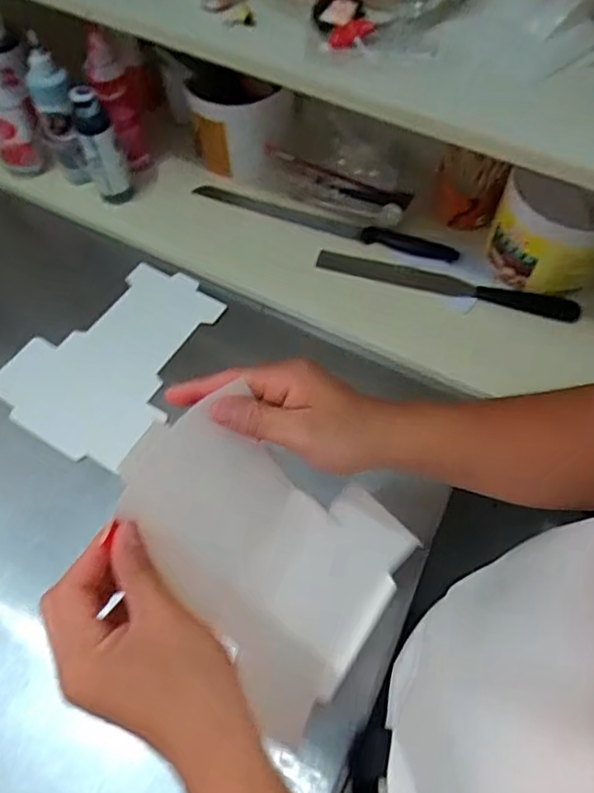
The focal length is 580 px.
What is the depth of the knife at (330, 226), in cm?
79.5
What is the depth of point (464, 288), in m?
0.718
